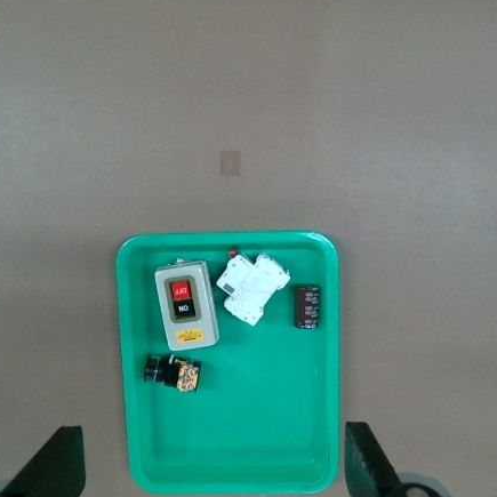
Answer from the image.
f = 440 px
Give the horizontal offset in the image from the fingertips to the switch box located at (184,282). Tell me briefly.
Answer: Close to 5.8 centimetres left.
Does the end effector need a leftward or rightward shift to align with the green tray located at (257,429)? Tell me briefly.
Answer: Pretty sure it's right.
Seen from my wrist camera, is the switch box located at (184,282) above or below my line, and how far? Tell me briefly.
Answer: About 1.3 centimetres up.
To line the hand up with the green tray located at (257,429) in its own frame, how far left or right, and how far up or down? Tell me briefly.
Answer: Move the gripper 2.6 centimetres right and 18.5 centimetres down.
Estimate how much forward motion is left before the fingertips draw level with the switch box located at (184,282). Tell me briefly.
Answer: 33.9 centimetres more.
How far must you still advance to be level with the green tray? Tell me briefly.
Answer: Roughly 39.3 centimetres.
